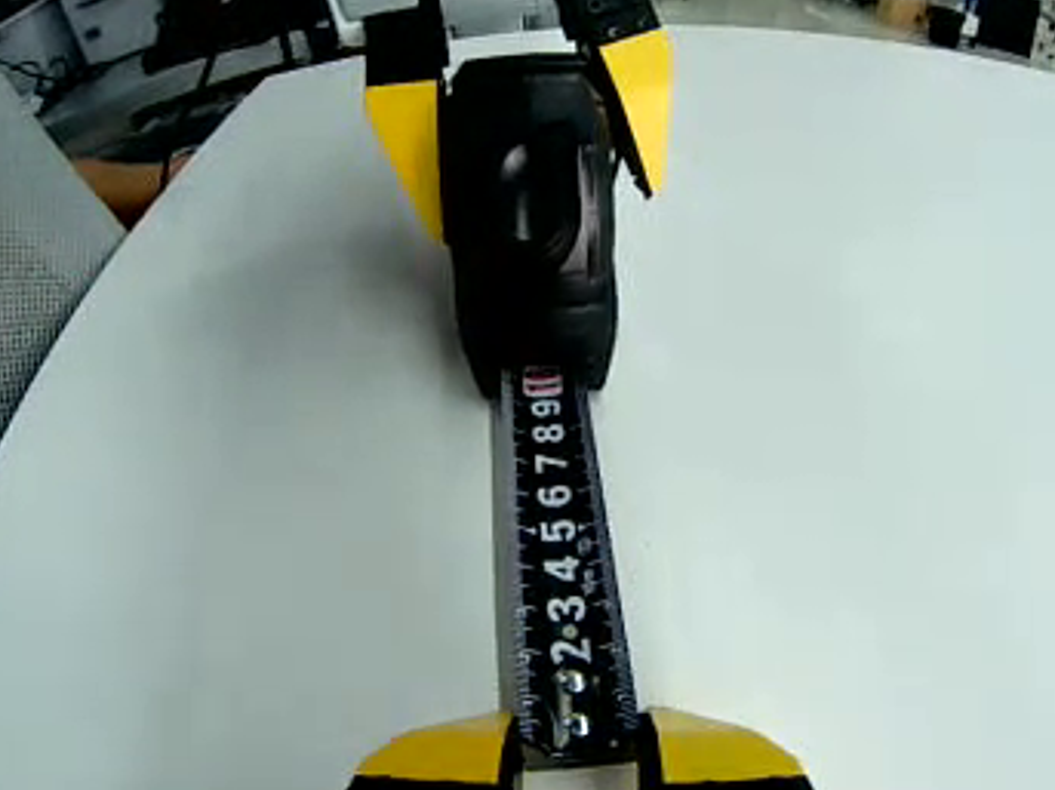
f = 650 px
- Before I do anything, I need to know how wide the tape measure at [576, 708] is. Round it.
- 1 in
